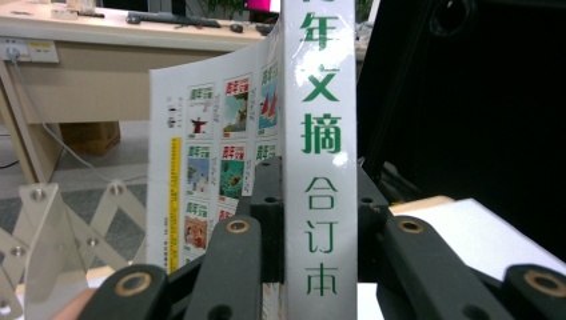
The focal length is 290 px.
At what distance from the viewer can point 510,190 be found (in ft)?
3.478

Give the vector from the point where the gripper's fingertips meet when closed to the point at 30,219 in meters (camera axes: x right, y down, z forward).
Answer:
(-0.202, 0.038, 0.105)

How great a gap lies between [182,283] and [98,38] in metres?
1.357

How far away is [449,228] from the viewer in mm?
479

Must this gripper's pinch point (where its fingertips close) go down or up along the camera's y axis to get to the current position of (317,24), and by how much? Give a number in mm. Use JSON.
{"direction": "up", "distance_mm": 40}

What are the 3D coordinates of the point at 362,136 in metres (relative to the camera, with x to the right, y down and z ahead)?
(0.440, -0.131, 1.594)

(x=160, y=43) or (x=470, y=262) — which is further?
(x=160, y=43)

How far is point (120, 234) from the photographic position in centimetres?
119.0

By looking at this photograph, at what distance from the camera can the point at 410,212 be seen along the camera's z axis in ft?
1.664

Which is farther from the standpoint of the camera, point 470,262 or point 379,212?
point 470,262

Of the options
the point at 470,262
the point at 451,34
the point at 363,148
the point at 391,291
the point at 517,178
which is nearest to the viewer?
the point at 391,291

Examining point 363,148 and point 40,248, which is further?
point 363,148

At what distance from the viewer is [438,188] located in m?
1.354

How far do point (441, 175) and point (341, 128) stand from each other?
1.445 m

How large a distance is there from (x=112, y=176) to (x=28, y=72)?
584 mm

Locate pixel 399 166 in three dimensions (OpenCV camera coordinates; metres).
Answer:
(0.632, 0.030, 1.556)

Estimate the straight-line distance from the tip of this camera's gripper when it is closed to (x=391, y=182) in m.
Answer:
1.647

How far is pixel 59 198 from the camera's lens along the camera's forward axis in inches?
8.49

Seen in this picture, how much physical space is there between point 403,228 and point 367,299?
320 mm

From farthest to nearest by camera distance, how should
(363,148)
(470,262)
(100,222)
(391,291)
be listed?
1. (363,148)
2. (470,262)
3. (100,222)
4. (391,291)

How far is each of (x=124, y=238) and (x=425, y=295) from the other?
134.1 centimetres

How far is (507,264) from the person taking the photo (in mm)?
427

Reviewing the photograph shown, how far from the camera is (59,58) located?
43.84 inches

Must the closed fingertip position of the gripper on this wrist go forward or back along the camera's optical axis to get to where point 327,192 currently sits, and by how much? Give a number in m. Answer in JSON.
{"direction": "back", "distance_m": 0.043}

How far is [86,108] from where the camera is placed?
4.101 feet

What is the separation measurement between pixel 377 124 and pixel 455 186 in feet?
1.555

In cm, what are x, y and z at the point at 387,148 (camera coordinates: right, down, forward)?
(56.5, -6.3, 155.0)
